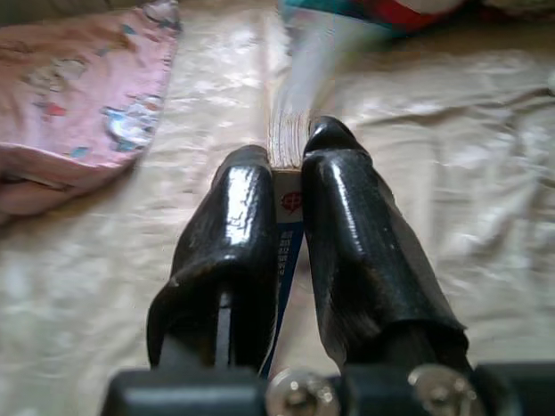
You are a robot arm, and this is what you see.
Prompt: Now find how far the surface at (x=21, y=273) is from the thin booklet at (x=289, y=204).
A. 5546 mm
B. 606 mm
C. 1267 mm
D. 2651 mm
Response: B

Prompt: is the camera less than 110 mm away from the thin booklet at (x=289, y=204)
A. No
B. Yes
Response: B

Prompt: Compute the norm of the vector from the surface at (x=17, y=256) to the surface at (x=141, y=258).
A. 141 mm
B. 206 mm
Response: B

